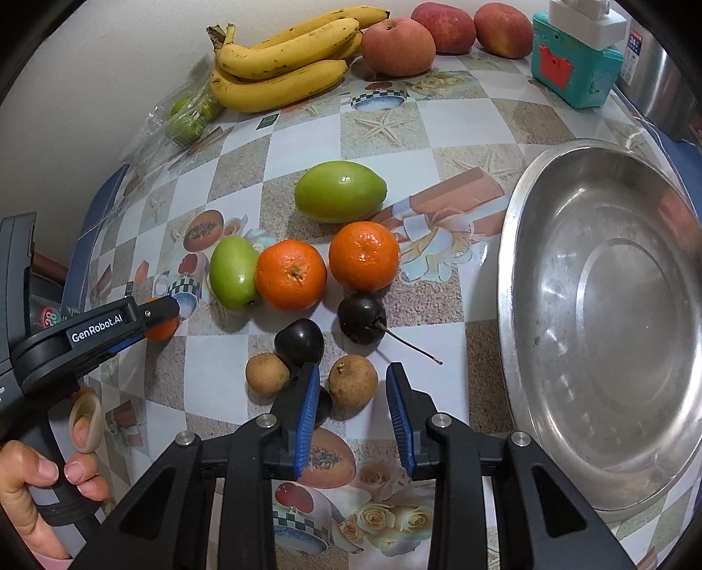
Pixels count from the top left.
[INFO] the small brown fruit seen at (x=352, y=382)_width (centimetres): 2.4
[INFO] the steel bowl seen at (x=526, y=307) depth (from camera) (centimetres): 11.5
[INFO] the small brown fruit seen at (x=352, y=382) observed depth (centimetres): 12.1
